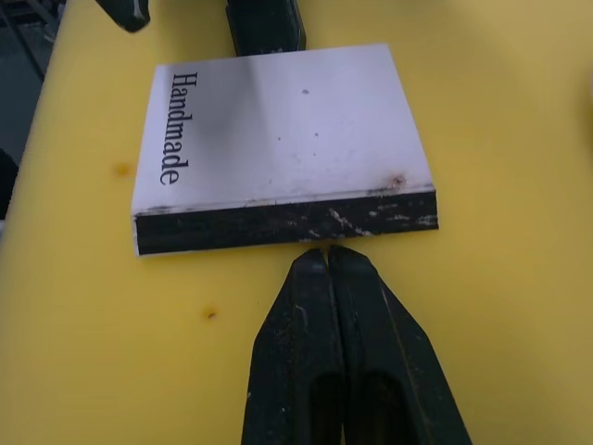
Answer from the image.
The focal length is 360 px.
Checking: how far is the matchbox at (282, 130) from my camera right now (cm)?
Approx. 10.8 centimetres.

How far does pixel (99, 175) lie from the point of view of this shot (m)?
Approx. 0.119 metres.

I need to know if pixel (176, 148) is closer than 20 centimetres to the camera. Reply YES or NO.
YES.

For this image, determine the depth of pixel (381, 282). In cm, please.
Approx. 7.9 centimetres.

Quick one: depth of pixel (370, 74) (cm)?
Approx. 12.2 centimetres.

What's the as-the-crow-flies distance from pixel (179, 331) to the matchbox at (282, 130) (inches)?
Approx. 2.5 inches.

